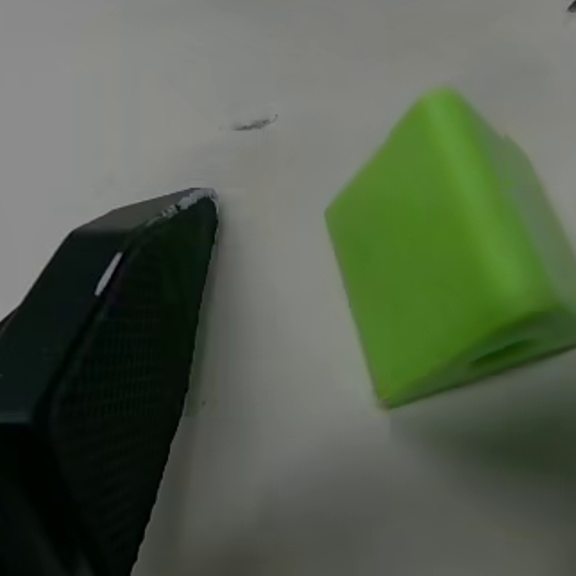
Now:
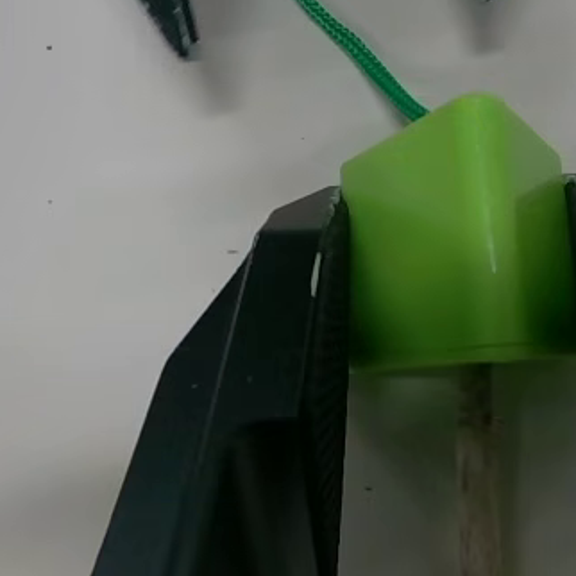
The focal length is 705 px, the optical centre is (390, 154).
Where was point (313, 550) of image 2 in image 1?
on the gripper
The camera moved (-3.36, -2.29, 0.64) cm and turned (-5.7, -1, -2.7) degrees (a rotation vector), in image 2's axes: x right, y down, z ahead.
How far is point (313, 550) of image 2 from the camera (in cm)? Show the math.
Match in image 1: it moves with the camera, so can't triangulate
Estimated depth ≈ 6.6 cm
